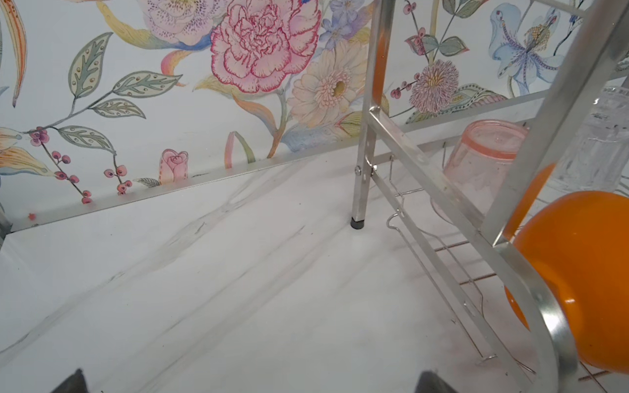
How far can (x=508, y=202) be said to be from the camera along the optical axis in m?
0.20

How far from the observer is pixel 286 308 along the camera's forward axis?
0.34 m

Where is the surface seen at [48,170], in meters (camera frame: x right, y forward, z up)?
(-0.382, 0.416, 0.035)

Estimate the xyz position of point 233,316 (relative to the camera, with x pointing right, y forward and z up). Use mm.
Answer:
(-86, 334, -117)

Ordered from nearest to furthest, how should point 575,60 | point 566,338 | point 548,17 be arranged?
1. point 575,60
2. point 566,338
3. point 548,17

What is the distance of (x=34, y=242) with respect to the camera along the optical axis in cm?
38.5

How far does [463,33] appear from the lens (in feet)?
1.92

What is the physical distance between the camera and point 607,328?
23.0 cm

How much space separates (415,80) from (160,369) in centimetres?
54.6

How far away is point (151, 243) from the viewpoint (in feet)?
1.29

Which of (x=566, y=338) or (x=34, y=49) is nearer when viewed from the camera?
(x=566, y=338)

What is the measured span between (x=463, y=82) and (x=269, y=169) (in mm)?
377

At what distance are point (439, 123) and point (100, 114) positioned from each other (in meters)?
0.55

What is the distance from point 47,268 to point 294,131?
1.302 ft

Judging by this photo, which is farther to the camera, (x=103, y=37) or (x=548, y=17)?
(x=548, y=17)

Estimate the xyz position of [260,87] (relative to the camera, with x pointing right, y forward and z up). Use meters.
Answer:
(-0.082, 0.484, 0.150)

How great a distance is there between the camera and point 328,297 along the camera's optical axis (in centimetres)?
35.7

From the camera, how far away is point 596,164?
0.34 meters

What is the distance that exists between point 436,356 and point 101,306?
34.4cm

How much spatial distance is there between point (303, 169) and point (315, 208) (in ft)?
0.26

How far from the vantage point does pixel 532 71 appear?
2.259ft

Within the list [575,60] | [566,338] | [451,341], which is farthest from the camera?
[451,341]
